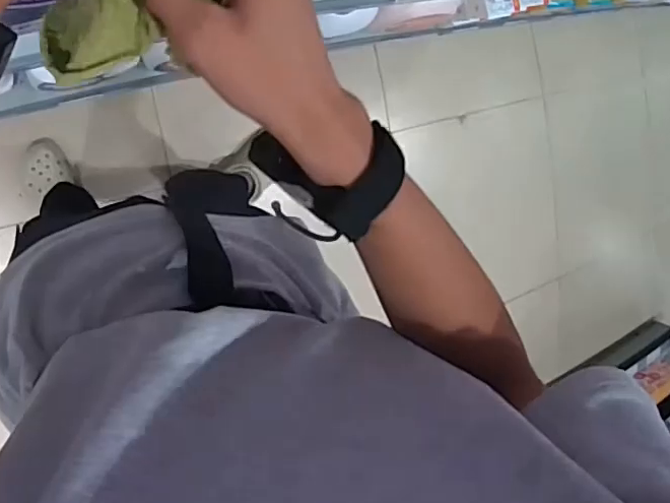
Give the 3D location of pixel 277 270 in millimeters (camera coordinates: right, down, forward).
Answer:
(-45, 15, 491)

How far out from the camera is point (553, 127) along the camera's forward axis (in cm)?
197.1

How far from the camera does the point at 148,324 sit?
0.361 meters

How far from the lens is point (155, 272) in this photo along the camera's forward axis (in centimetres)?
44.3

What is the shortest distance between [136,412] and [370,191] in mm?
166

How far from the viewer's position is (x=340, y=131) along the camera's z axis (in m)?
0.309

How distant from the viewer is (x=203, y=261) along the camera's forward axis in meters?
0.430

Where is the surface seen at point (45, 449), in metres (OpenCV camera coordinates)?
(-0.139, 0.103, 0.278)

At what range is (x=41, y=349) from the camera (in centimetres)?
39.4

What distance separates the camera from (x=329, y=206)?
1.087 ft

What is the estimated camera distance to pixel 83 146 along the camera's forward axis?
1.304m

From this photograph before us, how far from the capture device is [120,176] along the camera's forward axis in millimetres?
1385

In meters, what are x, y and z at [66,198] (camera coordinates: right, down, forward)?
(-0.552, -0.106, 1.203)
